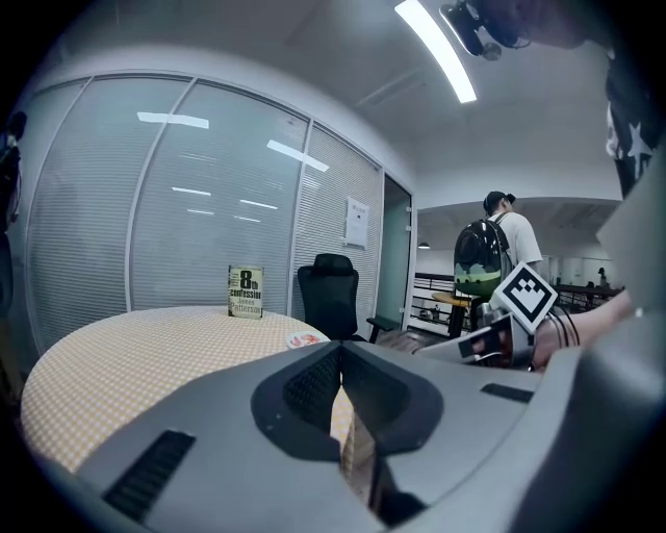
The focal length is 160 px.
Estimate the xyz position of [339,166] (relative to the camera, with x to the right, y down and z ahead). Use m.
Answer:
(0.055, -0.992, 1.397)

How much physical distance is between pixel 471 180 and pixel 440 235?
6.152ft

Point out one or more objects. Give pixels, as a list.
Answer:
- backpack (497, 250)

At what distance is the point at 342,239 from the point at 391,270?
1.369 meters

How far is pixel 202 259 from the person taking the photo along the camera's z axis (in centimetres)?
78.4

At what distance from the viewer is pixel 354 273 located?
1.310 m

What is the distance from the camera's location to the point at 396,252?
246.9 cm

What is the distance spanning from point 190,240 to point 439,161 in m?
3.311

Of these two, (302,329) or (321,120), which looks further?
(321,120)

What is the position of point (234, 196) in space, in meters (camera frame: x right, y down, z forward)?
(-0.644, -0.457, 0.873)

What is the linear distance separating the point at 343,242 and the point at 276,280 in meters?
0.719

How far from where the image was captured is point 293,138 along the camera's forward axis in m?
1.082

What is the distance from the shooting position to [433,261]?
3.734 metres

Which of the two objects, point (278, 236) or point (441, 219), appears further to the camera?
point (441, 219)

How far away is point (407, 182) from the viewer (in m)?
2.202

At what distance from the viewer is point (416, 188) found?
2.378m

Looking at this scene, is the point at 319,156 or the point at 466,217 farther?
the point at 466,217

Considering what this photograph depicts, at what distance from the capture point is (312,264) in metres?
1.278
